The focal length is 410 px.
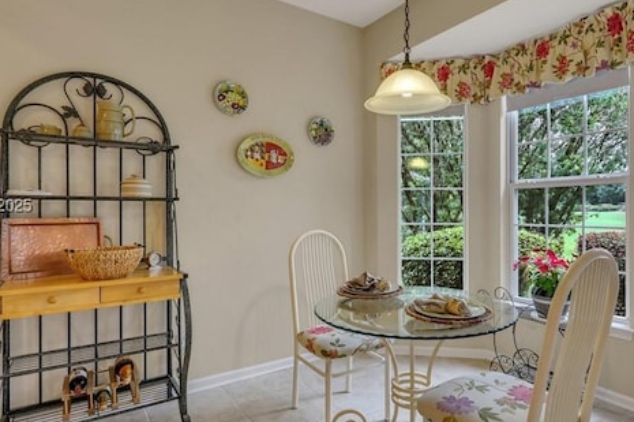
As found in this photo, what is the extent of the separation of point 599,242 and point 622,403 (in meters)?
0.95

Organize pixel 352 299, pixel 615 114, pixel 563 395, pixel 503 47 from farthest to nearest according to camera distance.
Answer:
pixel 503 47
pixel 615 114
pixel 352 299
pixel 563 395

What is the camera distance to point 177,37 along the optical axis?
8.79 feet

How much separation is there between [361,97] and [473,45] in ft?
3.19

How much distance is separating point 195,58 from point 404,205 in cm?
186

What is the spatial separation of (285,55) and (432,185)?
1.51 metres

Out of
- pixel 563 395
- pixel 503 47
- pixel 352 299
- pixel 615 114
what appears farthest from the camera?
pixel 503 47

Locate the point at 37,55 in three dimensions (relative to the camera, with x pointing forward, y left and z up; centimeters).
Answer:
(233, 145, 82)

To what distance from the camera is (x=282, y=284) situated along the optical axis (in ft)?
10.0

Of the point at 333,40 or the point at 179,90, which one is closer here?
the point at 179,90

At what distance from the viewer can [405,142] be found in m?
3.33

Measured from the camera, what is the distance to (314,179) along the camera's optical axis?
319cm

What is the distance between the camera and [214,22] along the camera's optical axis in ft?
9.16

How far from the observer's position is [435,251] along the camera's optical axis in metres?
3.26

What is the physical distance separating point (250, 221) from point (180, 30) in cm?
129

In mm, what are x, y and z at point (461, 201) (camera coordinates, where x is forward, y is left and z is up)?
(3179, -1167, 77)

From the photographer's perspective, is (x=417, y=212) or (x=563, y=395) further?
(x=417, y=212)

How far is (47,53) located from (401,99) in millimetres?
1896

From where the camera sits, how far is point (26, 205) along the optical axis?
2292 mm

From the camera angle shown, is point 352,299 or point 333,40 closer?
point 352,299

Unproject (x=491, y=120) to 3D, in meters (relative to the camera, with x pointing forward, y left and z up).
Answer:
(3.02, -1.35, 0.69)

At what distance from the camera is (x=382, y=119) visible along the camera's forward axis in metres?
3.29

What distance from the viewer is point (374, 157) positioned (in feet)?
10.9
